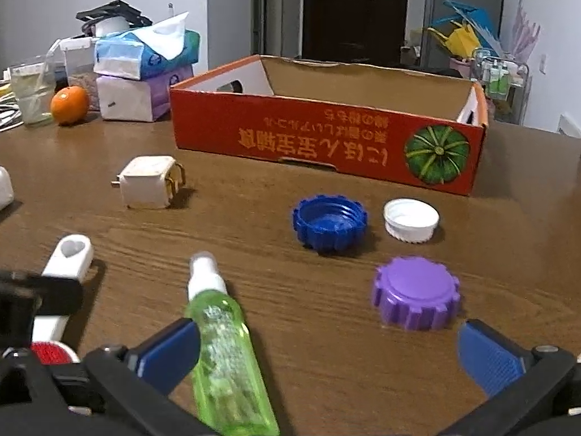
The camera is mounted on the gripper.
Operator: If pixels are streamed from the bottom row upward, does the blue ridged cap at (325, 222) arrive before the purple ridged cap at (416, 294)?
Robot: No.
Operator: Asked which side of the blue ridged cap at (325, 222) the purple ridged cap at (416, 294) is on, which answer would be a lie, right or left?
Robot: Left.
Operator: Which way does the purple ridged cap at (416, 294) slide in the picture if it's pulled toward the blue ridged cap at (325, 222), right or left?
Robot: Left.
